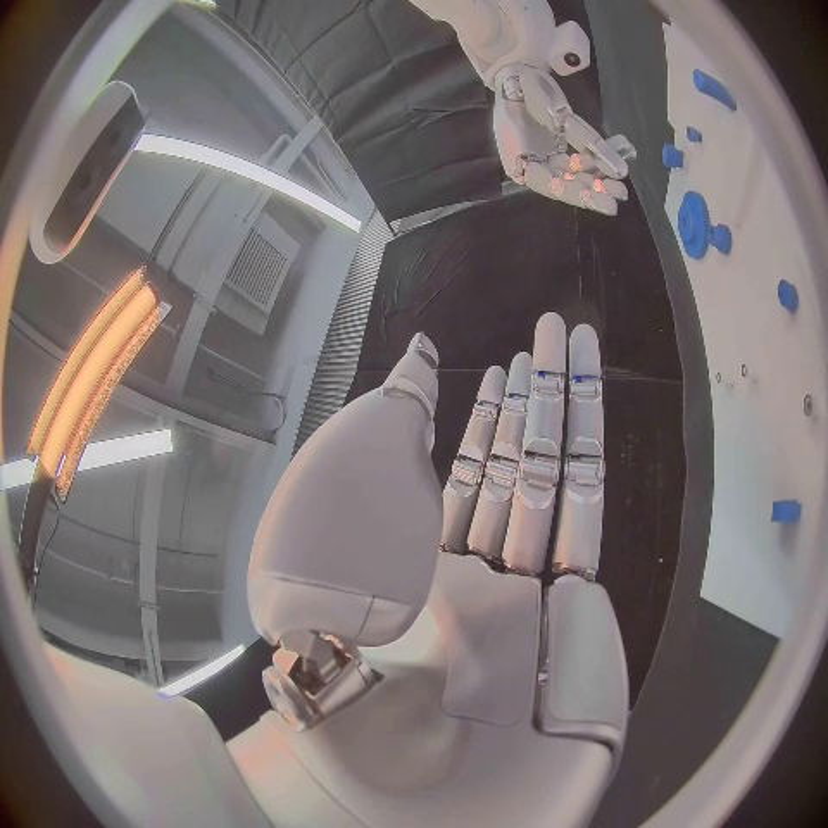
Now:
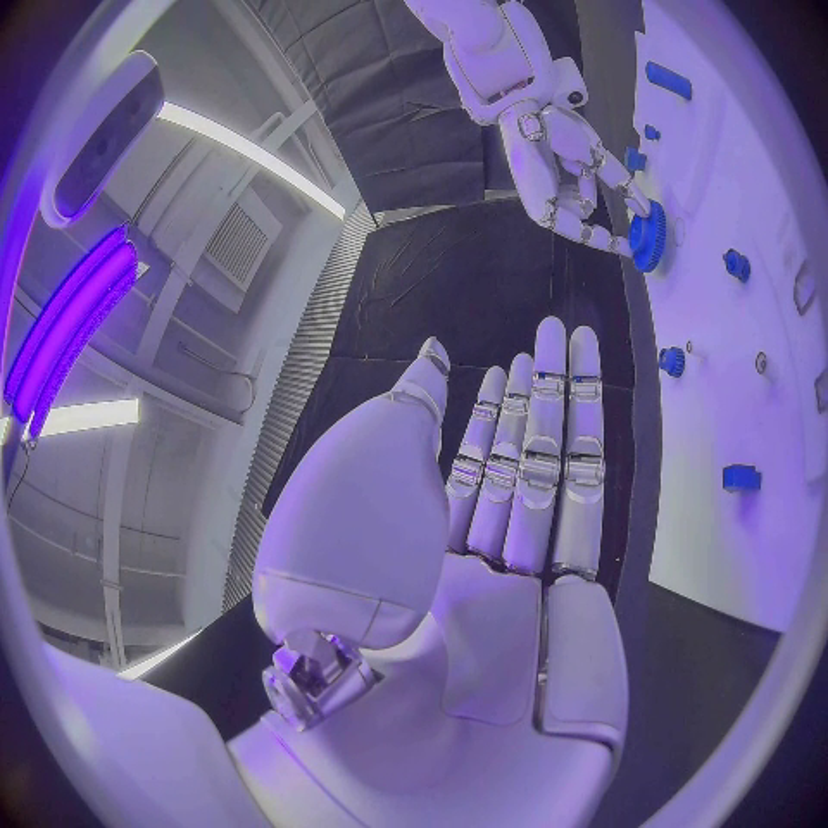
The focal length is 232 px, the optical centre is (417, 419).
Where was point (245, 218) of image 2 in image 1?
[263, 242]
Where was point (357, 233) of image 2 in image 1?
[376, 244]
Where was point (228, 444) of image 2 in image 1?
[262, 463]
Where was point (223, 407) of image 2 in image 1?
[254, 428]
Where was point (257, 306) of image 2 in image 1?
[282, 326]
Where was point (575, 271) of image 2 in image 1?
[602, 262]
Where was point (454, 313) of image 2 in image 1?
[482, 317]
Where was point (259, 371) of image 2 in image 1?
[288, 390]
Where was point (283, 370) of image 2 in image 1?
[312, 387]
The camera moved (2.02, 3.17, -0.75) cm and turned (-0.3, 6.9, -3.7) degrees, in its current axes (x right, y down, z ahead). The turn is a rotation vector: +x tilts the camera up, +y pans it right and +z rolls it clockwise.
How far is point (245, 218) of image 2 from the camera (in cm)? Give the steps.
Match in image 1: (263, 242)
Lens distortion: too large to triangulate
Estimated depth ≈ 138.3 cm
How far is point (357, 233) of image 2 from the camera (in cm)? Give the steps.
Match in image 1: (376, 244)
Lens distortion: too large to triangulate
Estimated depth ≈ 153.4 cm
